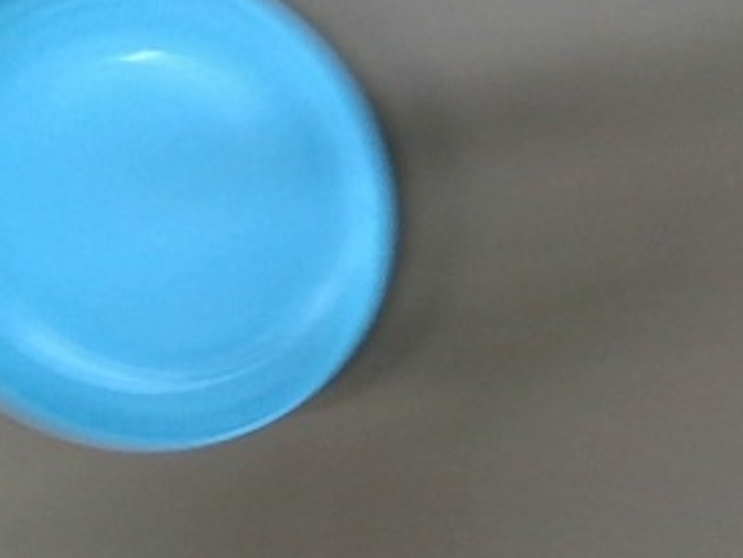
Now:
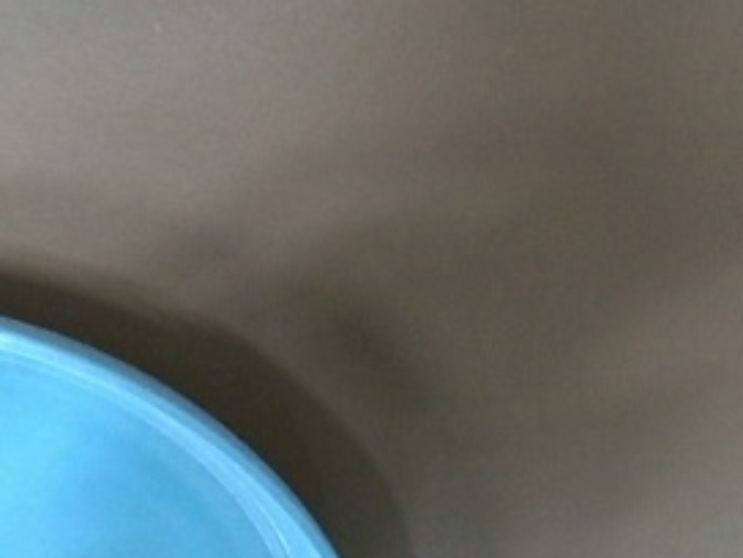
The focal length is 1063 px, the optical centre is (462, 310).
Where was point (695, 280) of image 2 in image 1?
[660, 117]
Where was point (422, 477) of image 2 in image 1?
[487, 186]
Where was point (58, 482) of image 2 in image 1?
[302, 118]
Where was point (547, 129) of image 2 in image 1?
[613, 12]
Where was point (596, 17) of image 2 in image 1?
out of view
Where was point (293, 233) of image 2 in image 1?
[474, 24]
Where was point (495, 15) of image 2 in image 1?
out of view
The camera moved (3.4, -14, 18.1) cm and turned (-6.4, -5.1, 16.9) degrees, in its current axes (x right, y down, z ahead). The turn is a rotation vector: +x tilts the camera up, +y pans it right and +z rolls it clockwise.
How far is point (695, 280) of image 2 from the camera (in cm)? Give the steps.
In image 1: (660, 117)
Lens distortion: small
Corrected for the turn = (660, 117) rotated by (6.4, 5.1, -16.9) degrees = (680, -79)
Shift in y = -79 - 280 = -359 px
Pixels from centre = -79 - 310 = -389 px
Depth = (focal length * move down - pixels from centre * move ahead) / shift = (1063 * (-14) - (-389) * 18.1) / (-359) = (-14882 - (-7040.9)) / (-359) = -7841.1 / (-359) = 21.8 cm
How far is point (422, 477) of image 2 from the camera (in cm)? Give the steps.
In image 1: (487, 186)
Lens distortion: small
Corrected for the turn = (487, 186) rotated by (6.4, 5.1, -16.9) degrees = (526, 48)
Shift in y = 48 - 477 = -429 px
Pixels from centre = 48 - 310 = -262 px
Depth = (focal length * move down - pixels from centre * move ahead) / shift = (1063 * (-14) - (-262) * 18.1) / (-429) = (-14882 - (-4742.2)) / (-429) = -10139.8 / (-429) = 23.6 cm
